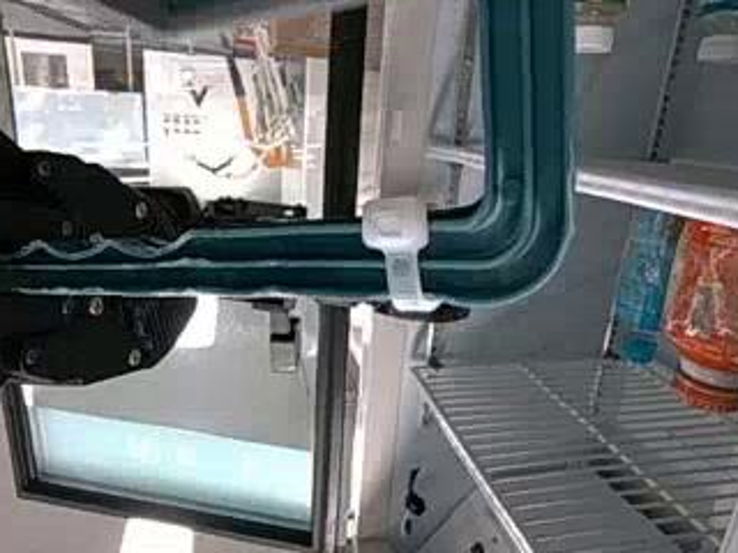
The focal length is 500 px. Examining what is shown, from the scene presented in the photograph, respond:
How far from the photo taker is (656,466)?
50.2 centimetres

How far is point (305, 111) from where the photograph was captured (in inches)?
23.54

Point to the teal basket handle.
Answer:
[268, 261]

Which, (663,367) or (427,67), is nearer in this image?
(427,67)

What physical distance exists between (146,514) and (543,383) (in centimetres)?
59.0

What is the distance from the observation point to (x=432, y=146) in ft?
1.860

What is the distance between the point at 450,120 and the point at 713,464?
450mm

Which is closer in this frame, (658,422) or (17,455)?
(658,422)

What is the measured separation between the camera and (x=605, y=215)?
67.8 cm

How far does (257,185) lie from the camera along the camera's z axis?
0.628 metres

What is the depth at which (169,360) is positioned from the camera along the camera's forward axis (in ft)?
2.217

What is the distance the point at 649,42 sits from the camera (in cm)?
58.4

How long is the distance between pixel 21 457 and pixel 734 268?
0.885 metres

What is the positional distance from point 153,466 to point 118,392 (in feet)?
0.404

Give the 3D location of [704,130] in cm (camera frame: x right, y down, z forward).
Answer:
(38.5, -16.9, 58.1)

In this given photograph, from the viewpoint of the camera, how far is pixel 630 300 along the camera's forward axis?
0.536m

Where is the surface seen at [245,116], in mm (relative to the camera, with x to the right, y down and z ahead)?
(-152, -198, 609)
